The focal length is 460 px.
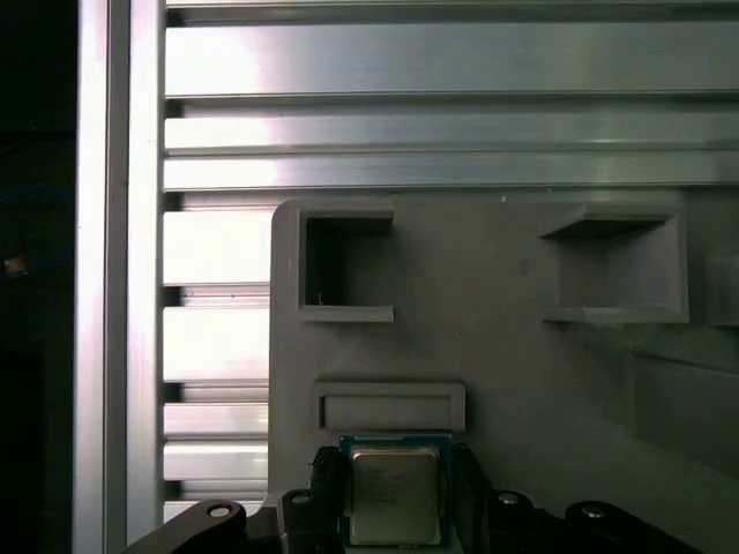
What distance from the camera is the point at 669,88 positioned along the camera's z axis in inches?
7.61

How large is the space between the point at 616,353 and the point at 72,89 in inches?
49.99

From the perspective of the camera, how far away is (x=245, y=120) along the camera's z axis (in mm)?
193

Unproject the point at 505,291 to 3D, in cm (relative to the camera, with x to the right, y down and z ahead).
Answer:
(5.4, 0.4, 18.2)

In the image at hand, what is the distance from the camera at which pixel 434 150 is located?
19.3 cm

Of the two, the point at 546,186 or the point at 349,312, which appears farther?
the point at 546,186

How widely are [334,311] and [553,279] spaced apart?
0.09m

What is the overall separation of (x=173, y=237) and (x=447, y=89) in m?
0.13

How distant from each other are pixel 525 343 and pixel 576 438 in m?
0.04

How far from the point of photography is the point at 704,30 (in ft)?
0.64

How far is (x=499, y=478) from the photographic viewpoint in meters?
0.18

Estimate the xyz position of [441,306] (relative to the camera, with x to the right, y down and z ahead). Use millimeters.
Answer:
(29, 10, 182)

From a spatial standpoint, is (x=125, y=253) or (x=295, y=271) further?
(x=125, y=253)

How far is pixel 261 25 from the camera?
19.5 centimetres

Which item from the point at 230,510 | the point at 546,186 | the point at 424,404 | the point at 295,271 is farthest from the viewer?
the point at 546,186

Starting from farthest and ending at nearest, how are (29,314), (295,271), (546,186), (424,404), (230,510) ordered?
(29,314) > (546,186) > (424,404) > (295,271) > (230,510)

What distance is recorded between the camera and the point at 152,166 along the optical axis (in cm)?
19.2

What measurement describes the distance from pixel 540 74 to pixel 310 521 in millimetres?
190

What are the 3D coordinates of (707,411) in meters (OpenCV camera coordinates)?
(0.105, 0.040, 0.140)

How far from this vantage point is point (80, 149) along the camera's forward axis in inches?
7.56

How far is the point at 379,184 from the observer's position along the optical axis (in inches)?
7.55

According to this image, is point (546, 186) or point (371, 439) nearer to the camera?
point (371, 439)

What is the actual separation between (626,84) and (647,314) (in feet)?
0.36
